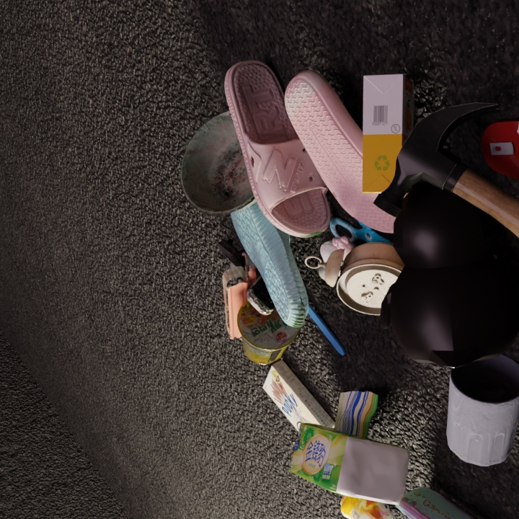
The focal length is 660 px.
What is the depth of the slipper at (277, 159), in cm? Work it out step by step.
Edge pixels: (233, 65), (311, 236)
Actual size across the view ≈ 23.8 cm
Apparent size = √((311 − 233)² + (236 − 65)²) = 188 px
Distance = focal length × actual size / apparent size = 660 × 23.8 / 188 = 83.6 cm
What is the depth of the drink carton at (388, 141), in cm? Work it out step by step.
Edge pixels: (382, 74), (382, 192)
Actual size across the view ≈ 12.1 cm
Apparent size = 192 − 74 = 118 px
Distance = focal length × actual size / apparent size = 660 × 12.1 / 118 = 67.7 cm
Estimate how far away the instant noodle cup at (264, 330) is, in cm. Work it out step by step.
Edge pixels: (239, 309), (289, 345)
Actual size across the view ≈ 9.9 cm
Apparent size = √((289 − 239)² + (345 − 309)²) = 62 px
Distance = focal length × actual size / apparent size = 660 × 9.9 / 62 = 105.4 cm
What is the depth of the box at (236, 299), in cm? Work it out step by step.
Edge pixels: (249, 259), (228, 335)
Actual size across the view ≈ 12.6 cm
Apparent size = √((249 − 228)² + (335 − 259)²) = 79 px
Distance = focal length × actual size / apparent size = 660 × 12.6 / 79 = 105.3 cm
